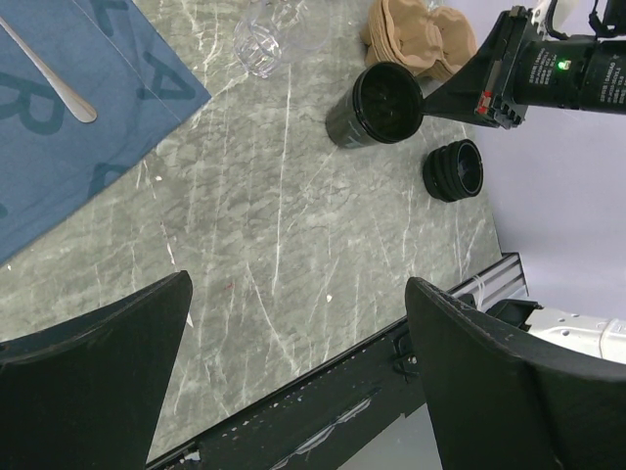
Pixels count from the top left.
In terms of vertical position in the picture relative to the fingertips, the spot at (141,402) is further down.
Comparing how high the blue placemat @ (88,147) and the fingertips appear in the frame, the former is higher.
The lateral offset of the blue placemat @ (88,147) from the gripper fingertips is 7.8 inches left.
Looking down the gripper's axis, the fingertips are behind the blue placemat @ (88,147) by 7.7 inches.
